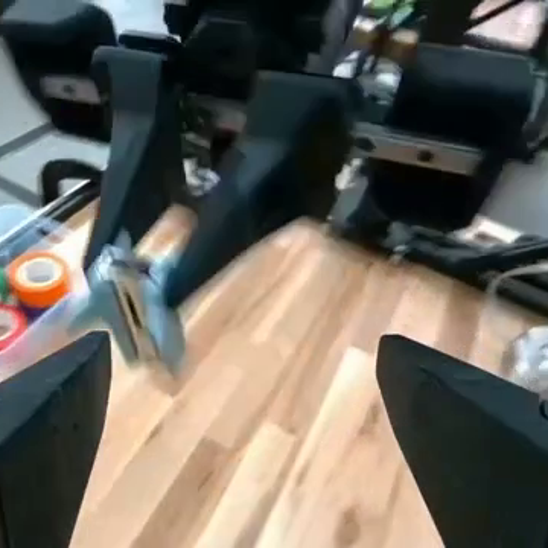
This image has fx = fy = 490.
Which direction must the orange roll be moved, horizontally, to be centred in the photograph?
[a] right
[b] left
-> a
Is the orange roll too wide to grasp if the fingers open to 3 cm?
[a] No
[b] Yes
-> b
